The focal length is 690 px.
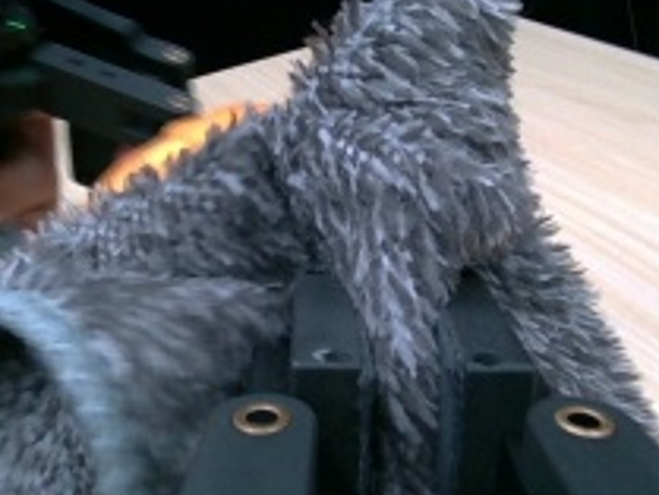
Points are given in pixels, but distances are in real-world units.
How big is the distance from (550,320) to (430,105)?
0.119ft

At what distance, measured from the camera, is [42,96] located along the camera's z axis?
0.203 meters

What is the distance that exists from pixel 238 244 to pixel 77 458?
3.7 cm

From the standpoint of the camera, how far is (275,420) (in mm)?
71

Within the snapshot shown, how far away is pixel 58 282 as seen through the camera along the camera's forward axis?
9.4 cm

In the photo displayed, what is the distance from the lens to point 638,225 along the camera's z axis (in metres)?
0.378

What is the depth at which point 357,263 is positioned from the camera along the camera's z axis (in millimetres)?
91

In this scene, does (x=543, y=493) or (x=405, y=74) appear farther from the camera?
(x=405, y=74)

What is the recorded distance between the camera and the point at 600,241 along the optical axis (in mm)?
369

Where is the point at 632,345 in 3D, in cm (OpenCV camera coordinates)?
(13.3, 4.3, 30.3)

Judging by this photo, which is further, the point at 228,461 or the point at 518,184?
the point at 518,184

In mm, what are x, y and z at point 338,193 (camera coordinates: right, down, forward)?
(1, -7, 93)

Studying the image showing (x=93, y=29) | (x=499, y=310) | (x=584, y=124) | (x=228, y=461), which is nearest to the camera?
(x=228, y=461)

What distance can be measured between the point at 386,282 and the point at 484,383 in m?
0.020

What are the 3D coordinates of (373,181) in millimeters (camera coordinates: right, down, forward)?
(6, -9, 90)

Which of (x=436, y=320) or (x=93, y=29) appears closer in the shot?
(x=436, y=320)

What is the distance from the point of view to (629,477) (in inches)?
2.47

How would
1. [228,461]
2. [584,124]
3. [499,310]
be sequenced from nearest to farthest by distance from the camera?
[228,461] → [499,310] → [584,124]

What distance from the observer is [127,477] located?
8.3 cm

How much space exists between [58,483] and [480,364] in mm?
59

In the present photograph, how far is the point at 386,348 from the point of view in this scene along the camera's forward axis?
0.086 metres

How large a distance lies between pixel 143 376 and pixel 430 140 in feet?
0.158

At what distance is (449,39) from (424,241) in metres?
0.030
